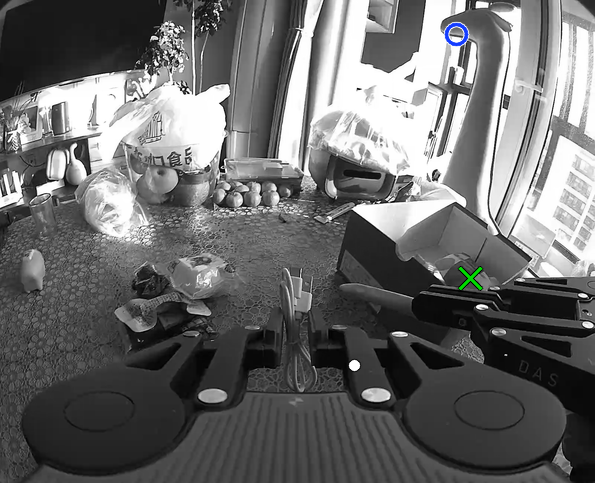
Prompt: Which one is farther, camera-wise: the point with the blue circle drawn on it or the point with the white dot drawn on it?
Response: the point with the blue circle drawn on it

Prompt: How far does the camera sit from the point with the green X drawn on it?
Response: 393mm

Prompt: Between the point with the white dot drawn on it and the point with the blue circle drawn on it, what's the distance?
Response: 974mm

